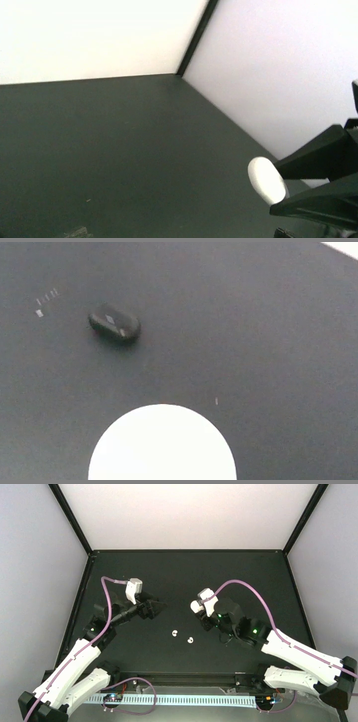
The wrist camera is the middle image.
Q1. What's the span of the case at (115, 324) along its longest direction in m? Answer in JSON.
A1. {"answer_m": 0.063}

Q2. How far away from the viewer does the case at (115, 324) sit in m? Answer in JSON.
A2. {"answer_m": 0.423}

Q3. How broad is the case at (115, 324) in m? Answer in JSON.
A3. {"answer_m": 0.038}

